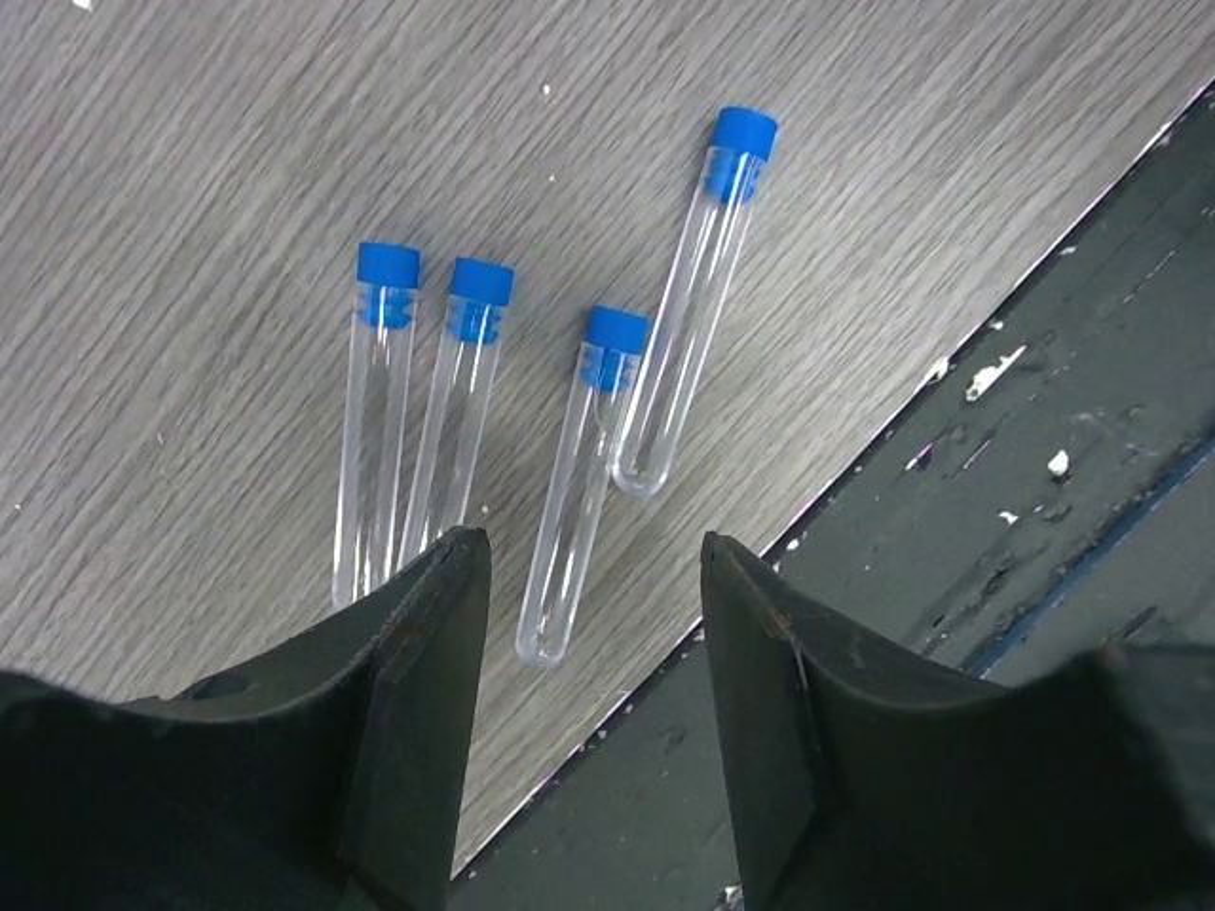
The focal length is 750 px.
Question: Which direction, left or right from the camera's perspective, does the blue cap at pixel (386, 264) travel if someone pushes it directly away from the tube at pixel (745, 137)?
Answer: left

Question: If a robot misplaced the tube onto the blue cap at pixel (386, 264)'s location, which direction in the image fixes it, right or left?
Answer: right

